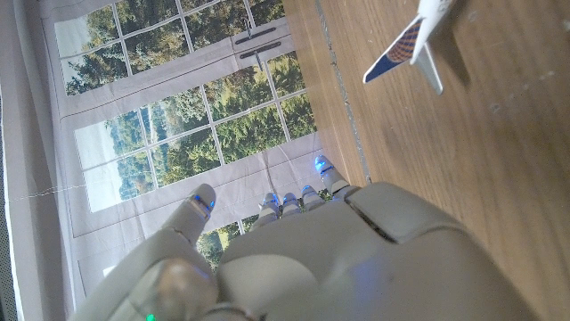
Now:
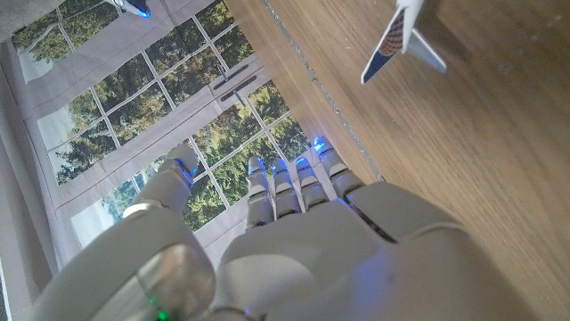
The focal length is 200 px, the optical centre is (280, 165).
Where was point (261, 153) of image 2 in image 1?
[266, 123]
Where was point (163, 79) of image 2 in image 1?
[187, 18]
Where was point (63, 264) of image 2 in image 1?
[62, 170]
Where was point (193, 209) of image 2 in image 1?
[190, 157]
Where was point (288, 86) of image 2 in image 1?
[308, 63]
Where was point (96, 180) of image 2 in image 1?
[104, 101]
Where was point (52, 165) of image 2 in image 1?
[64, 74]
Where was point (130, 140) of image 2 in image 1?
[142, 71]
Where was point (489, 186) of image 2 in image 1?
[453, 213]
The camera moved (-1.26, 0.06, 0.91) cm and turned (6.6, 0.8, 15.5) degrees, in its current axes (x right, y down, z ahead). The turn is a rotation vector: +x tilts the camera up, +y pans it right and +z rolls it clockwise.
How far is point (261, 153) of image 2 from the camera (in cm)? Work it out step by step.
In image 1: (266, 123)
Lens distortion: small
Corrected for the turn = (266, 123) rotated by (-6.6, -0.8, -15.5) degrees = (256, 152)
Disparity in x = 256 − 261 = -5 px, too small to triangulate
Estimated depth ≈ 56.3 cm
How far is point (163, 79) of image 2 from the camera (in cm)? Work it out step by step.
In image 1: (187, 18)
Lens distortion: small, but non-square pixels can throw off triangulation
Estimated depth ≈ 62.3 cm
